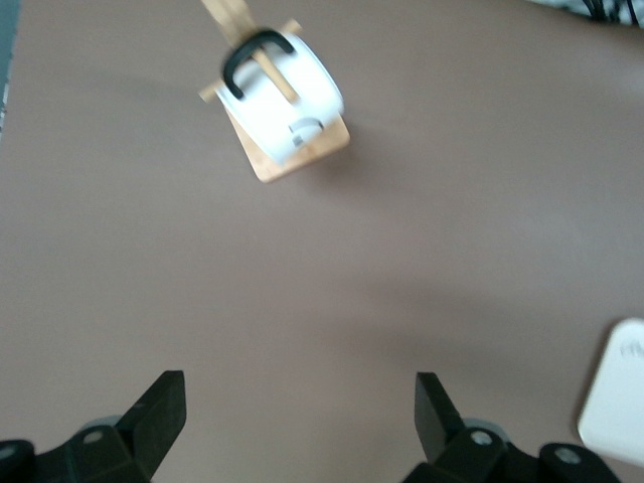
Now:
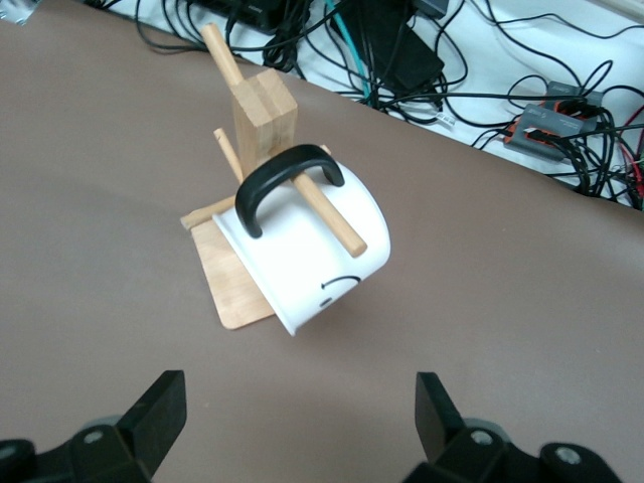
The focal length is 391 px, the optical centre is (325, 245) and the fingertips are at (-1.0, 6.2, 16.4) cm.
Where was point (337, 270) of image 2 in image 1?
[297, 116]
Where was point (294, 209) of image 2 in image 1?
[263, 76]
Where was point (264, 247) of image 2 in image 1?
[247, 106]
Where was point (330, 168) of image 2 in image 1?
[280, 41]
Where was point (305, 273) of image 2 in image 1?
[275, 120]
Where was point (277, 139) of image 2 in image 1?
[239, 25]
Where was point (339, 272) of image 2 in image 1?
[299, 117]
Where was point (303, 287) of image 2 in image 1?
[277, 130]
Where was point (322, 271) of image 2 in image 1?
[285, 117]
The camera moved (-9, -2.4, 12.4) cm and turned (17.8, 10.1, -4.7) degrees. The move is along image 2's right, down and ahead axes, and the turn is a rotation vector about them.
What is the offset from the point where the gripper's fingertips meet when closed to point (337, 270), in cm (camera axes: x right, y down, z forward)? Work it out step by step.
In image 1: (297, 116)
Lens distortion: small
Without the rotation = (297, 116) rotated by (-17.8, -10.1, 4.7) degrees = (235, 236)
Parallax in x = 235 - 337 = -102 px
Pixels from centre = 235 - 325 = -90 px
Depth = (focal length · move right - pixels from centre · move ahead) / parallax = (391 · (-9) - (-90) · 12.4) / (-102) = (-3519 - (-1116)) / (-102) = -2403 / (-102) = 23.6 cm
Right of the camera = (x - centre x) · depth / focal length = (337 - 325) · 23.6 / 391 = 0.7 cm
Down from the camera = (y - centre y) · depth / focal length = (270 - 245) · 23.6 / 391 = 1.5 cm
From the fingertips = (right, down, depth) - fingertips = (0.7, 1.5, 23.6) - (-1.0, 6.2, 16.4) = (1.7, -4.7, 7.2) cm
Is that point where the fingertips would close? no
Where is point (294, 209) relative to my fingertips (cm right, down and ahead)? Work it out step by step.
In image 1: (263, 76)
Lens distortion: small
Without the rotation = (263, 76) rotated by (-17.8, -10.1, 4.7) degrees = (206, 196)
Parallax in x = 206 - 294 = -88 px
Pixels from centre = 206 - 325 = -119 px
Depth = (focal length · move right - pixels from centre · move ahead) / parallax = (391 · (-9) - (-119) · 12.4) / (-88) = (-3519 - (-1475.6)) / (-88) = -2043.4 / (-88) = 23.2 cm
Right of the camera = (x - centre x) · depth / focal length = (294 - 325) · 23.2 / 391 = -1.8 cm
Down from the camera = (y - centre y) · depth / focal length = (209 - 245) · 23.2 / 391 = -2.1 cm
From the fingertips = (right, down, depth) - fingertips = (-1.8, -2.1, 23.2) - (-1.0, 6.2, 16.4) = (-0.8, -8.3, 6.8) cm
Is that point where the fingertips would close? no
